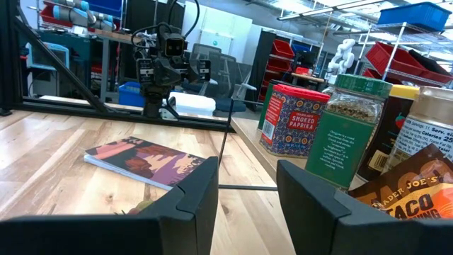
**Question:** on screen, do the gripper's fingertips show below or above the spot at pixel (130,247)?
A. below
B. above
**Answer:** B

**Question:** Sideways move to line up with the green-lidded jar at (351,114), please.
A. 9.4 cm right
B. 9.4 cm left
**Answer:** A

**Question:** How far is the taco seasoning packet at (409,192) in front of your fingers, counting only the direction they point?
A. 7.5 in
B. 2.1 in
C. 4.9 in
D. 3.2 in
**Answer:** B

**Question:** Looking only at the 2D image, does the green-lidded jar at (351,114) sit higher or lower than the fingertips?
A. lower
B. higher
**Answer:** B

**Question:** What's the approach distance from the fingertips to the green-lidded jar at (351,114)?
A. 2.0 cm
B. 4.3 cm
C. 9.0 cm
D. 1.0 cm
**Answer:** C

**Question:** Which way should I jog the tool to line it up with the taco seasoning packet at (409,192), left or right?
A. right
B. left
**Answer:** A

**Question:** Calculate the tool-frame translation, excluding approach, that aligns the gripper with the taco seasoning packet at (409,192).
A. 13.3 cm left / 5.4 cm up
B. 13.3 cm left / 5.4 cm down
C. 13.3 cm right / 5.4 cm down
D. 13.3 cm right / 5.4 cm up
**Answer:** C

